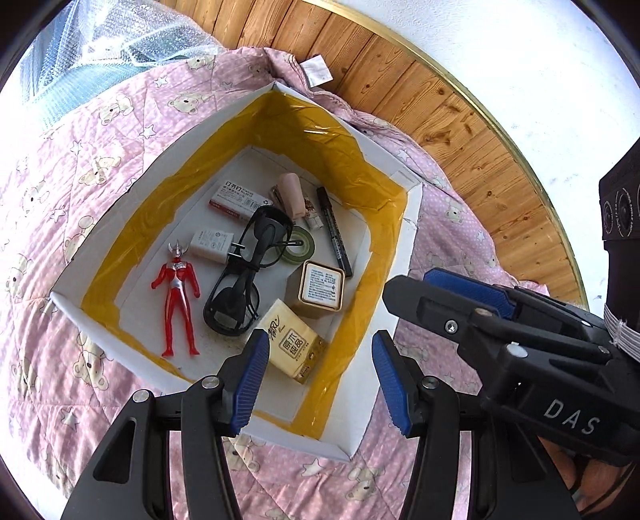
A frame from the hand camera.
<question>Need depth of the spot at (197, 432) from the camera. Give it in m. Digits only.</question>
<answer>0.052</answer>
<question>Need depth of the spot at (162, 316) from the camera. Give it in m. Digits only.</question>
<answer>0.206</answer>
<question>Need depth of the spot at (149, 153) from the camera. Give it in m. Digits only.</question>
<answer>0.248</answer>
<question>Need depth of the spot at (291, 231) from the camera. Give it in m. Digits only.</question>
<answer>0.280</answer>
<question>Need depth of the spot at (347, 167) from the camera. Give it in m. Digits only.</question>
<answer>0.301</answer>
